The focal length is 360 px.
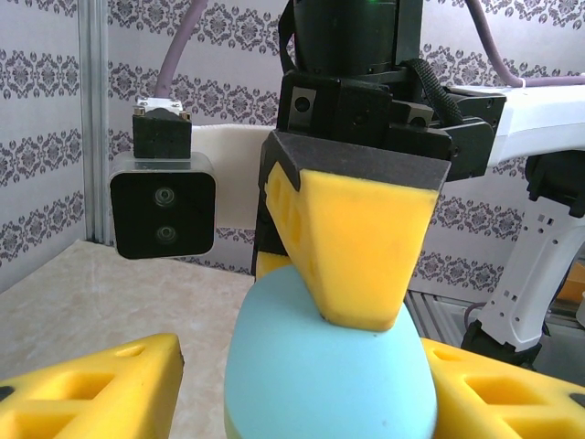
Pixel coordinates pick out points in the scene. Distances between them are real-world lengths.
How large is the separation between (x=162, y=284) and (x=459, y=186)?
62.2 cm

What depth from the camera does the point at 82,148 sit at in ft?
2.45

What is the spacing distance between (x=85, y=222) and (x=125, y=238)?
769 millimetres

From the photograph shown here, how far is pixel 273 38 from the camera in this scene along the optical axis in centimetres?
66.0

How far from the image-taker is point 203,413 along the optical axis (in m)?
0.46

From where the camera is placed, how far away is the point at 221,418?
454 millimetres

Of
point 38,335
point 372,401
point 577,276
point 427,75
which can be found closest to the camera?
point 372,401

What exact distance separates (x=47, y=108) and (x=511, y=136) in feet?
2.31

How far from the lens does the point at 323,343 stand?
6.9 cm

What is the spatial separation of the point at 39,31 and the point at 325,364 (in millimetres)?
735

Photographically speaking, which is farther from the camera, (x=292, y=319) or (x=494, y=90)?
(x=494, y=90)

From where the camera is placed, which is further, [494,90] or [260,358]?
[494,90]

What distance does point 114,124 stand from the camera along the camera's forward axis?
0.75 metres

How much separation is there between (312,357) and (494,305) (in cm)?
48.3

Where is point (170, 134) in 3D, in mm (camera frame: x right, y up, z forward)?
(-47, 35, 144)

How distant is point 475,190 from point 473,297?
0.844 feet

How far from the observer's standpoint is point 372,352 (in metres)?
0.07

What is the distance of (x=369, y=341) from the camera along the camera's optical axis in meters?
0.07

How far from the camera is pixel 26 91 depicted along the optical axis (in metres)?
0.57

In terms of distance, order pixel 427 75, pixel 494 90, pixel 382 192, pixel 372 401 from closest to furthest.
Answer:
1. pixel 372 401
2. pixel 382 192
3. pixel 427 75
4. pixel 494 90

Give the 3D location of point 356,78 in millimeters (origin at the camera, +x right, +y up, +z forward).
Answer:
(37, 76, 189)

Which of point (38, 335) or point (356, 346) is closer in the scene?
point (356, 346)

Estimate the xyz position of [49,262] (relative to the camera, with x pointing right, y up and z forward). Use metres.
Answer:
(-0.456, -0.078, 0.686)
